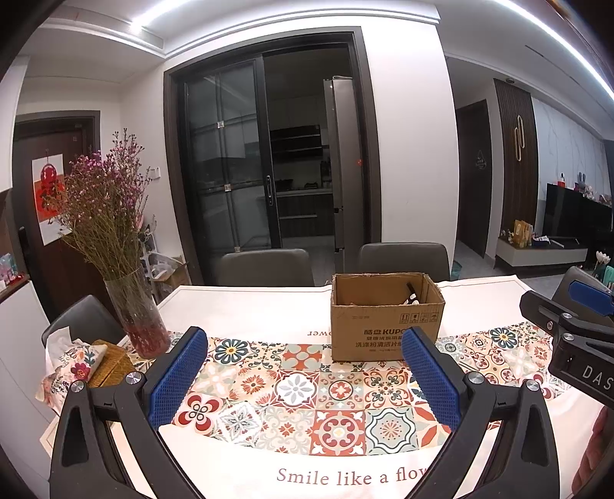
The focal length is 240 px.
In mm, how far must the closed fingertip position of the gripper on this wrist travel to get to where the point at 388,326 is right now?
352

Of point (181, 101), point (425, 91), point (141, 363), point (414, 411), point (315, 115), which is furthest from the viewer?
point (315, 115)

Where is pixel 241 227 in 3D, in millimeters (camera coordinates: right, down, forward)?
(-491, -263, 1782)

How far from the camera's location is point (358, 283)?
22.02 inches

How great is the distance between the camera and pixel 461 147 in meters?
2.731

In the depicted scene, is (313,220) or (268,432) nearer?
(268,432)

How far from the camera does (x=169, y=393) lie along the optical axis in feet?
0.231

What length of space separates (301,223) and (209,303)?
2.894 m

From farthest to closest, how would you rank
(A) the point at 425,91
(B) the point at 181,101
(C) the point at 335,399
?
(B) the point at 181,101 → (A) the point at 425,91 → (C) the point at 335,399

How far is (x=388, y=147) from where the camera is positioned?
1.315 meters

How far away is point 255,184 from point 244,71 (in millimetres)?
921

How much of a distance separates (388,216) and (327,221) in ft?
6.666

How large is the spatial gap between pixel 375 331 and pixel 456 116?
12.711 feet

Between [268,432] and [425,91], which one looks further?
[425,91]

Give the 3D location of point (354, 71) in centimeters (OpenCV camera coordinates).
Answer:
(34.8, -131.9, 122.4)

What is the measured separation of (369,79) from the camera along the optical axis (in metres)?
1.144

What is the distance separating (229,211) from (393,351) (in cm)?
160.4

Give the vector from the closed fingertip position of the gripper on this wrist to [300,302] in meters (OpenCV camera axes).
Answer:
(-0.013, 0.097, 0.613)

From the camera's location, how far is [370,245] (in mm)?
863

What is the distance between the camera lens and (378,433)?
310 millimetres

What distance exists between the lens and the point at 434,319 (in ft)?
1.334

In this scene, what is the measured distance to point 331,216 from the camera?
11.345 ft

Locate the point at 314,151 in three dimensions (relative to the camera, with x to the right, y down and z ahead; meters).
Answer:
(0.151, -1.694, 3.370)

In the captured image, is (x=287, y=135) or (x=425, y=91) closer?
(x=425, y=91)

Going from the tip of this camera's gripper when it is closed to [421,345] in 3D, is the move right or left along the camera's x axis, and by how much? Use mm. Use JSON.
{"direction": "right", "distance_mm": 53}

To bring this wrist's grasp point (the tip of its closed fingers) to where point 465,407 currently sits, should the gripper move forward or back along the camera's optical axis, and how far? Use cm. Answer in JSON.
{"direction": "back", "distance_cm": 7.5}

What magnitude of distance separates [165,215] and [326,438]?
1.926m
